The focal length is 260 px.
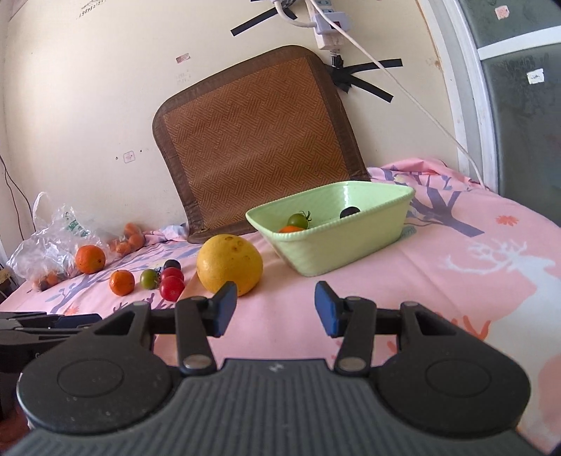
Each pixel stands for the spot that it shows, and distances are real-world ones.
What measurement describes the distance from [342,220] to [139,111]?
534 mm

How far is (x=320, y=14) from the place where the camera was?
0.354 metres

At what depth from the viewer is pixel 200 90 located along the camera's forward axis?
1.564 feet

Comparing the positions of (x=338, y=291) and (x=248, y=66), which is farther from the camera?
(x=248, y=66)

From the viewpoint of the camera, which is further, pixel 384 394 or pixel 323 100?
pixel 323 100

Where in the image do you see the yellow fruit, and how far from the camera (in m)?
[230, 263], 0.232 m

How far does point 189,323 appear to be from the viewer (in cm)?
7.5

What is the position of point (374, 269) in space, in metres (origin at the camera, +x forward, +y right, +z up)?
(0.232, 0.096, -0.042)

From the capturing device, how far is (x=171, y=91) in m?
0.491

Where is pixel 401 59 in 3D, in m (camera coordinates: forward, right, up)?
(0.431, 0.274, 0.354)

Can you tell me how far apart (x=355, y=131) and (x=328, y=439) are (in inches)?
21.08

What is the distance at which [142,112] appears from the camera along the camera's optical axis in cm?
51.0

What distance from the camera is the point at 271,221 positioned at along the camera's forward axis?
376mm

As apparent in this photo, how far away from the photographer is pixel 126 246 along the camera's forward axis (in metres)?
0.539

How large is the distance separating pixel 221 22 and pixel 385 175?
1.566 feet

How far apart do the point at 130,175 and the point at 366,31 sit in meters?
0.633

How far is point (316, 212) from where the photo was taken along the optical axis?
392 millimetres

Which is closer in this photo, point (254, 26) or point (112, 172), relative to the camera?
point (254, 26)
